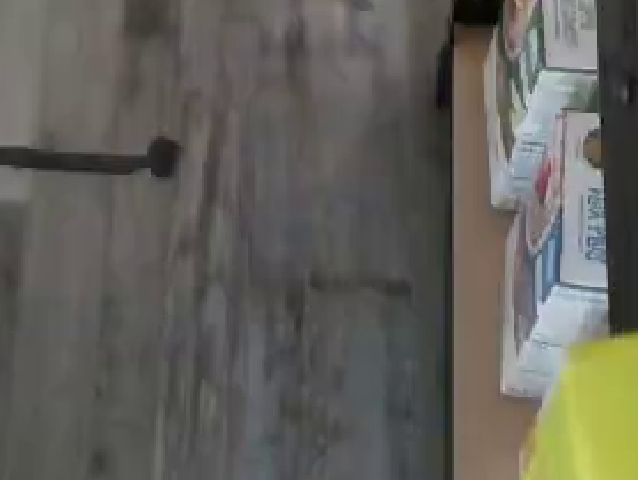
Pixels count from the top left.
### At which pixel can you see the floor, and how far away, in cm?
(58,386), 111.5 cm

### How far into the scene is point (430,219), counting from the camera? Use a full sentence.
From the lens, point (430,219) is about 118.1 cm away.

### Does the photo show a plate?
no

